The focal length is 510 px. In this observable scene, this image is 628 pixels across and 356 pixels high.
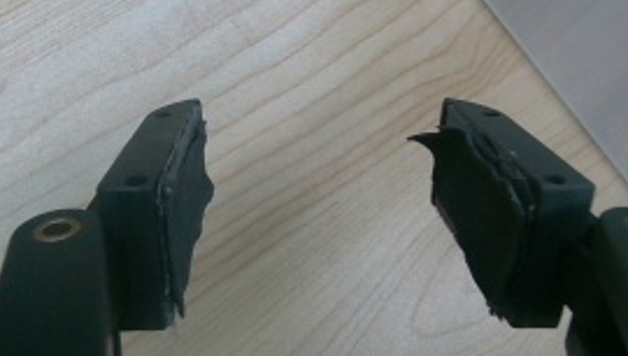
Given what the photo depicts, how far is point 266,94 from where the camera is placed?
15.6 centimetres

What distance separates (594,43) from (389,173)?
90mm

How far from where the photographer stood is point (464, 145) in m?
0.10

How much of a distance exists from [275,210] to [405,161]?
4.4 centimetres

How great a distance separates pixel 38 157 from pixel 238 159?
5.8 cm

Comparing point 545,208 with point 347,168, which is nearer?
point 545,208

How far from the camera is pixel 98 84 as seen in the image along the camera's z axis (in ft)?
0.48

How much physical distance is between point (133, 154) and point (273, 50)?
0.08 metres

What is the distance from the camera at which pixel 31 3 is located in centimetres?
14.7

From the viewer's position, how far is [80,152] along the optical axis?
14.4cm

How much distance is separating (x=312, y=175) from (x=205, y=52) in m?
0.05

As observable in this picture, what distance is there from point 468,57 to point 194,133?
11.0 centimetres

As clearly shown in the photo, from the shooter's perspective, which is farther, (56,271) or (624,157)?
(624,157)

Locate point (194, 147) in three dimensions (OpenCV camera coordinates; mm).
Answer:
(-23, -6, 96)

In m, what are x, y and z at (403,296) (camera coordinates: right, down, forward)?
(0.026, 0.035, 0.155)

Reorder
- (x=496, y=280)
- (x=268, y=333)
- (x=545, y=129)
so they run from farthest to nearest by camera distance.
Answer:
(x=545, y=129)
(x=268, y=333)
(x=496, y=280)

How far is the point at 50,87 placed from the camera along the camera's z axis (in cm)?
14.5

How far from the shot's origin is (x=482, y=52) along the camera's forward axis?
0.564 feet

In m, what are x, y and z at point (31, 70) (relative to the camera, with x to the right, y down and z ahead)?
(-0.085, -0.032, 0.145)

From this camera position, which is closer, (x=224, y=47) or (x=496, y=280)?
(x=496, y=280)

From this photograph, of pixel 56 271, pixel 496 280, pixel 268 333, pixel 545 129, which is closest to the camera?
pixel 56 271

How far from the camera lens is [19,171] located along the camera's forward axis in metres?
0.14

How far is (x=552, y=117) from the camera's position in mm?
173
